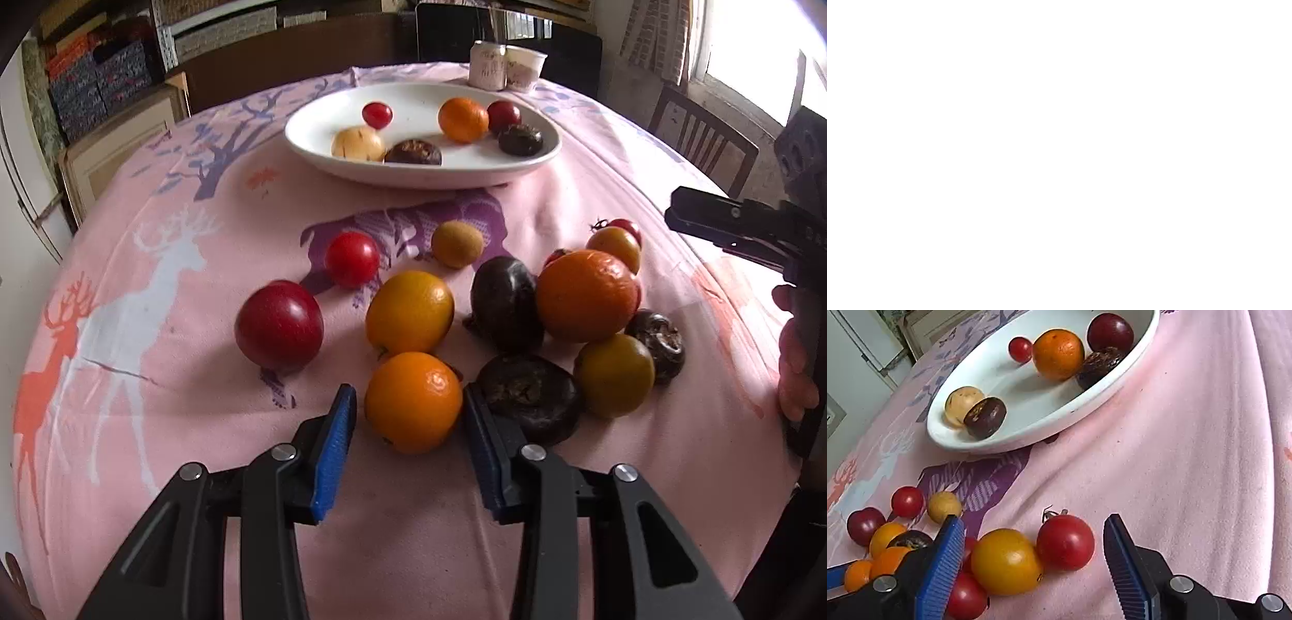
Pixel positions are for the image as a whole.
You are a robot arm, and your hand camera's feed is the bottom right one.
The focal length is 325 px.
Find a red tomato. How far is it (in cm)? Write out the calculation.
Pixel: (1065, 541)
Edges: (1065, 513), (1065, 572)
Apparent size = 572 - 513 = 59 px
Physical size ~ 2.9 cm
Distance = focal length * physical size / apparent size = 325 * 2.9 / 59 = 16.0 cm
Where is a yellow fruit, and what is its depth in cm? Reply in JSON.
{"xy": [1006, 562], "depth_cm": 15.2}
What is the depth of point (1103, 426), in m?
0.23
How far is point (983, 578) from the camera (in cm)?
15.5
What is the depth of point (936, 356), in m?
0.67
